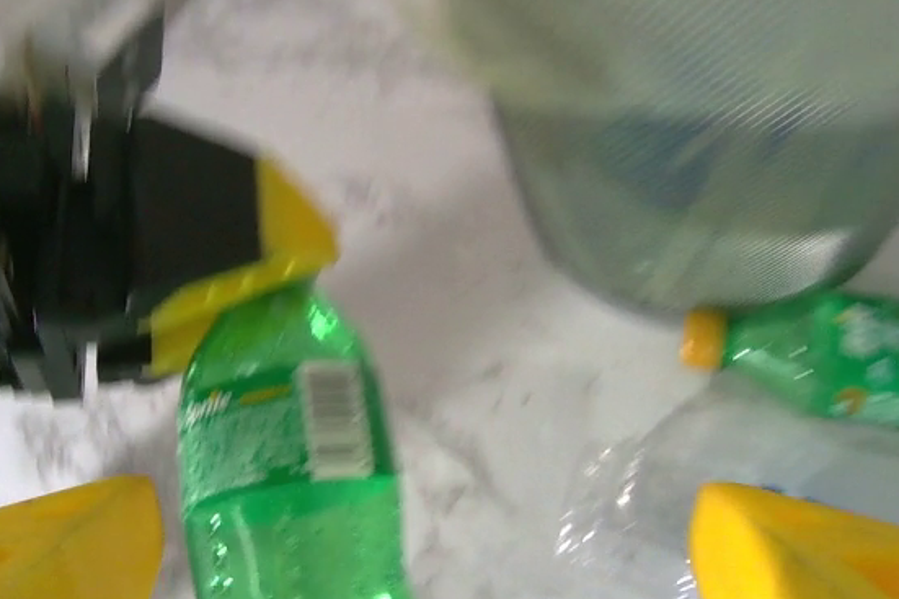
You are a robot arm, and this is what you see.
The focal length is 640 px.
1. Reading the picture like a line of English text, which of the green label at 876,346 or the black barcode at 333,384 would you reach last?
the green label
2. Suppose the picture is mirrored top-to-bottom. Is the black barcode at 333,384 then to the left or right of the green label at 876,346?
left
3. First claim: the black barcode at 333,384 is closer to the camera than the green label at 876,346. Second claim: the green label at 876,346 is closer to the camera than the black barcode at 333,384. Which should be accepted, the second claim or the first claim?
the first claim
